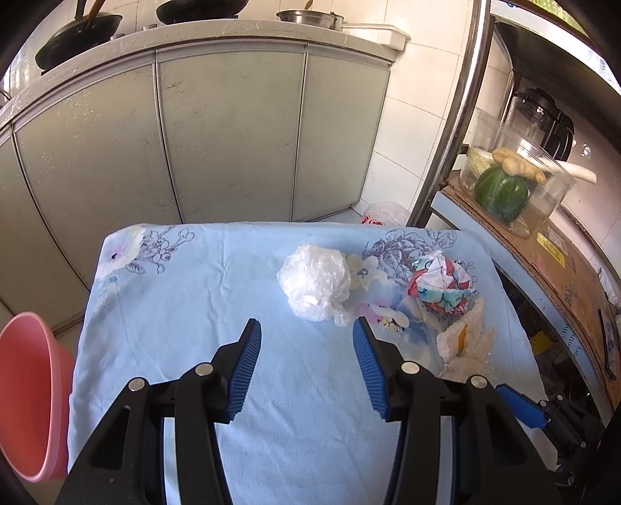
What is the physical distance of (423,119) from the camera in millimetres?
656

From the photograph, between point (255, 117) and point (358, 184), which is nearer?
point (255, 117)

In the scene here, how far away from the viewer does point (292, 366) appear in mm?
181

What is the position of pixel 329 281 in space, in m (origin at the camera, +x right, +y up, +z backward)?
(0.016, -0.013, -0.185)

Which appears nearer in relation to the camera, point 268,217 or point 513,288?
point 513,288

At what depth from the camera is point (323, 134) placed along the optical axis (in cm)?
72.0

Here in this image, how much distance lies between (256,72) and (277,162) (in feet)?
0.995

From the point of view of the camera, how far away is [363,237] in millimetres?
268

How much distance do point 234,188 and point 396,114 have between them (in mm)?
648

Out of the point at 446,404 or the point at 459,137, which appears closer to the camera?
the point at 446,404

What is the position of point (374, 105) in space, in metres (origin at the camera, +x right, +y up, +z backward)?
(0.245, 0.592, -0.735)

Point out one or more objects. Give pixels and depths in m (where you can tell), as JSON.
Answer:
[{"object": "light-blue floral tablecloth", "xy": [186, 307], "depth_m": 0.201}, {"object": "round pink plastic bucket", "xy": [29, 392]}]

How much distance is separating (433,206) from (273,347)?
0.365 meters

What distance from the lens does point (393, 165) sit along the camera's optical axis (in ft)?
2.841

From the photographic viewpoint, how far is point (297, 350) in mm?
191

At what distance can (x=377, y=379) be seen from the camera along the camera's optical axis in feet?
0.260

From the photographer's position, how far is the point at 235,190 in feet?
2.227

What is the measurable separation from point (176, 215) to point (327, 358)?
618 millimetres
